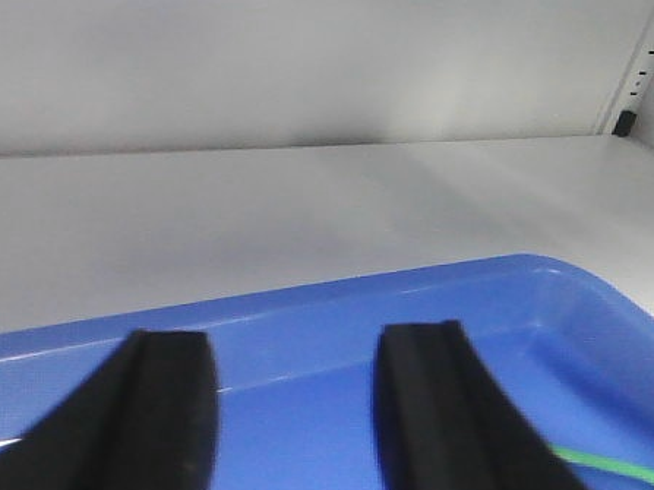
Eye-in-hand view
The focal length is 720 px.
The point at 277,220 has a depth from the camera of 16.4 in.
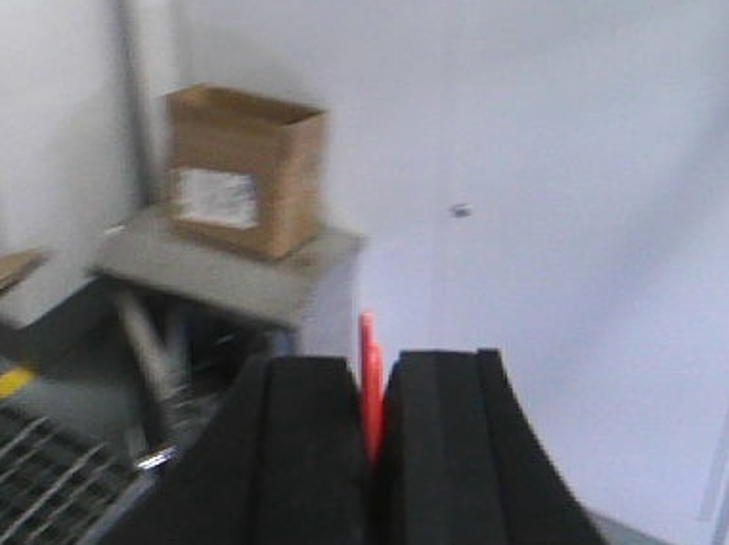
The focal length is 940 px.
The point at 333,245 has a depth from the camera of 54.4 in.
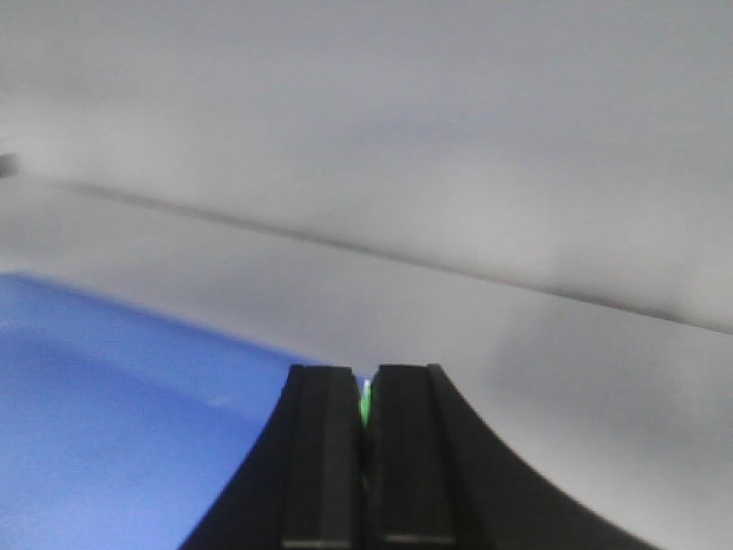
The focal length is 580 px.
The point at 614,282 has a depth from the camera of 16.2 in.
